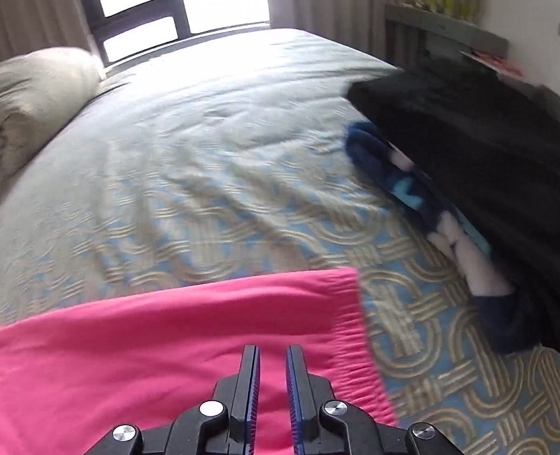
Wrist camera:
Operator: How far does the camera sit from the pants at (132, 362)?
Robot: 18.2 centimeters
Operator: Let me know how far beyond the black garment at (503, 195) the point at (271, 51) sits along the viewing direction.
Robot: 66.2 centimeters
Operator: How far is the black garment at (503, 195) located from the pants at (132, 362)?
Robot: 32.2 centimeters
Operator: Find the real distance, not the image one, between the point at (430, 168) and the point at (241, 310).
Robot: 19.8 centimeters
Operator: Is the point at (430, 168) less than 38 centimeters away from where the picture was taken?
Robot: yes
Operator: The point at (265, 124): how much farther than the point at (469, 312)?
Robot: 23.2 centimeters
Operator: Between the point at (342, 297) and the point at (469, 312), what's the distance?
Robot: 11.4 centimeters
